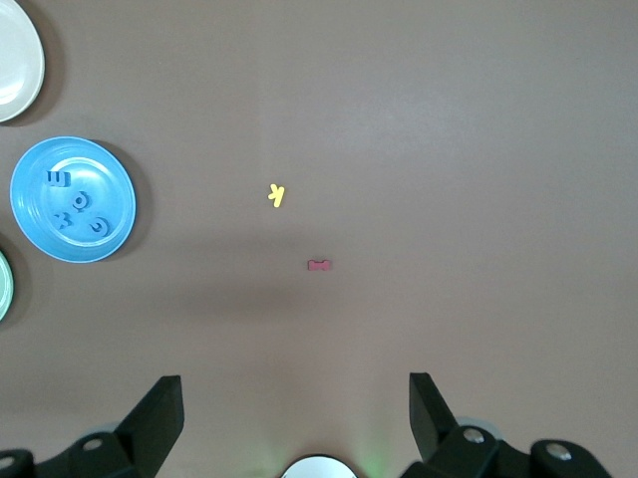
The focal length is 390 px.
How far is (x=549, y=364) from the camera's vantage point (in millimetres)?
655

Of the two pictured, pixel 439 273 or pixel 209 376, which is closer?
pixel 439 273

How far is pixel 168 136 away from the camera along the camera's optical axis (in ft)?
1.977

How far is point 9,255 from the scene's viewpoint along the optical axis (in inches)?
25.34

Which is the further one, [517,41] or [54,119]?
[54,119]

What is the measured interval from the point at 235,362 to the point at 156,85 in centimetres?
47.1

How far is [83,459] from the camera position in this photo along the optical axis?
0.097 meters

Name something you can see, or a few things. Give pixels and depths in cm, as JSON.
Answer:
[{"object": "blue plate", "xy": [88, 162], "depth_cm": 60.7}]

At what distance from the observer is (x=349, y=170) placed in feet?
1.985

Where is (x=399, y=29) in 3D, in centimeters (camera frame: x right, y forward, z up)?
(11.5, 56.5, 31.2)

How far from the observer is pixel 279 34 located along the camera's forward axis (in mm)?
571

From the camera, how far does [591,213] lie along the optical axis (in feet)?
1.990

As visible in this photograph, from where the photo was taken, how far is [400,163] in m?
0.601

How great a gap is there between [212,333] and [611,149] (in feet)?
2.307

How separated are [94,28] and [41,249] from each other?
0.353 metres

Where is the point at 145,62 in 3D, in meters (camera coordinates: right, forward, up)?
(-0.269, 0.584, 0.273)

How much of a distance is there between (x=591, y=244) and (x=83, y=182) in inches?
32.41
